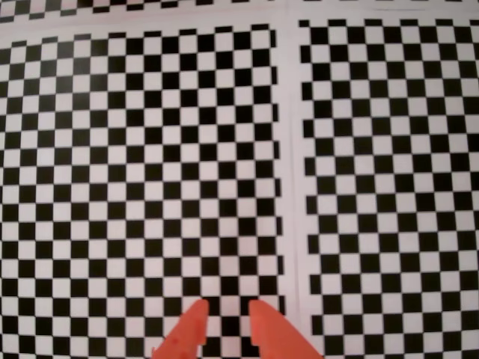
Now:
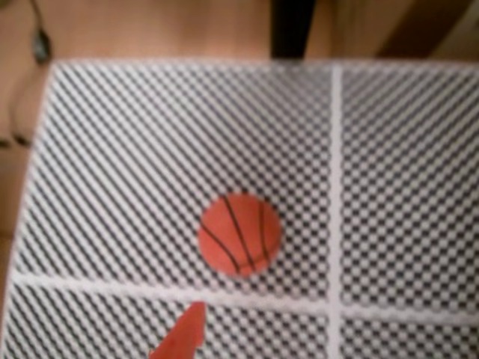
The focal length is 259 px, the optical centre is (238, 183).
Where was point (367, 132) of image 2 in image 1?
out of view
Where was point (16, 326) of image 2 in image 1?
out of view
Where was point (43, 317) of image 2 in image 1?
out of view
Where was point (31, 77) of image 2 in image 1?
out of view
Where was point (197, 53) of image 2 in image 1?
out of view
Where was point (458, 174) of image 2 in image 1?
out of view
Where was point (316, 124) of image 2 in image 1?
out of view
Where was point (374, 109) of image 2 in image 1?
out of view
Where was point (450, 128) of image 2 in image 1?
out of view
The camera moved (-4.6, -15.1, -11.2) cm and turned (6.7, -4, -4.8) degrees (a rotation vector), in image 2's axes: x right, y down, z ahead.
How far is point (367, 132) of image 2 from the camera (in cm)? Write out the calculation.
In image 1: out of view, so can't triangulate
Estimated depth: about 21.5 cm
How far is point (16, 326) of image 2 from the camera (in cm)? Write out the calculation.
In image 1: out of view, so can't triangulate
Estimated depth: about 21.1 cm
